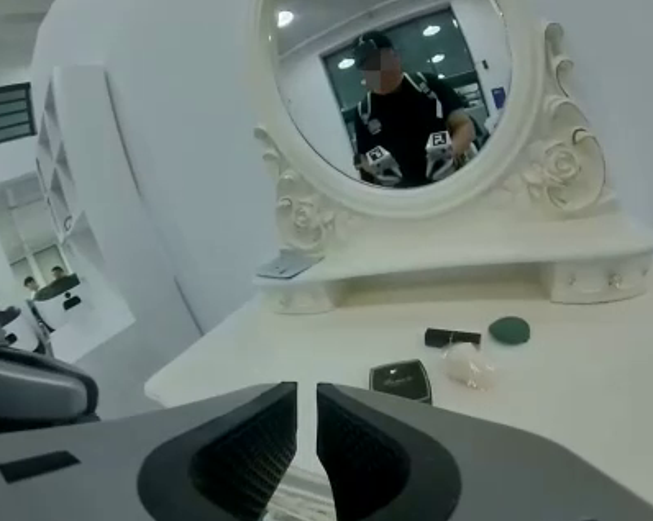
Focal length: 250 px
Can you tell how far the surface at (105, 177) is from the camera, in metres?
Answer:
0.750 m, roughly.
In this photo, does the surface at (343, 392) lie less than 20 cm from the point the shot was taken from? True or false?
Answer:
True
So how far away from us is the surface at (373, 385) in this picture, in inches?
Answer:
10.5 in.
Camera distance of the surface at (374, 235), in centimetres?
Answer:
The depth is 51.0 cm.
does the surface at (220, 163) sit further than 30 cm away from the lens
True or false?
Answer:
True
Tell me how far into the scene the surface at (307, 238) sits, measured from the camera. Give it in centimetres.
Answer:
It's 58.1 cm away.
